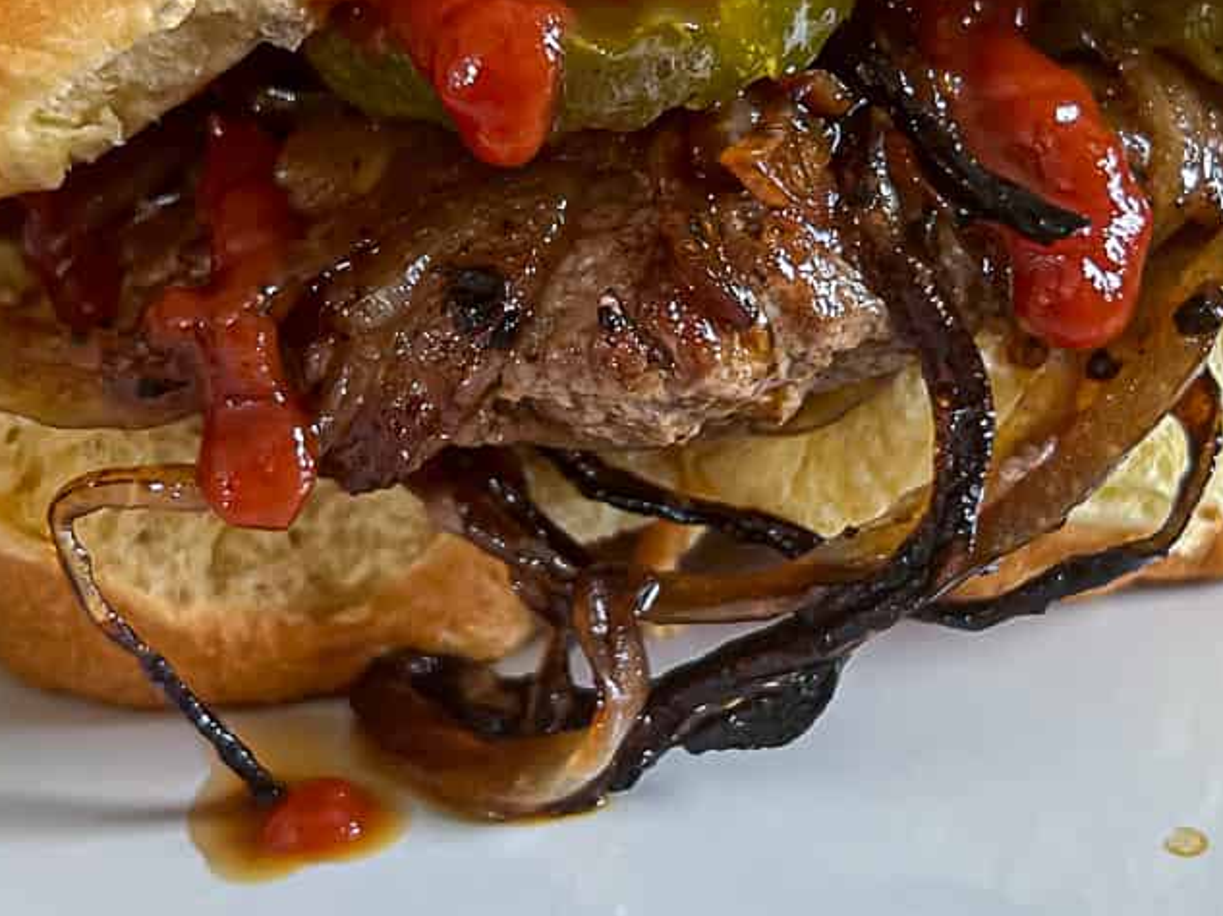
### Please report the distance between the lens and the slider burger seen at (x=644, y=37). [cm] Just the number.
24.1

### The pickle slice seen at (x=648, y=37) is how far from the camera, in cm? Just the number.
24.1

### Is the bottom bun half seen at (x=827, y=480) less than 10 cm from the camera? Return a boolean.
False

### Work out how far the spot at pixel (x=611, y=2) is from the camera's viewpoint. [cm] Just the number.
24.3

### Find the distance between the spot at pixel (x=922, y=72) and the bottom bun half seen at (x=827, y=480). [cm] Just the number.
3.1

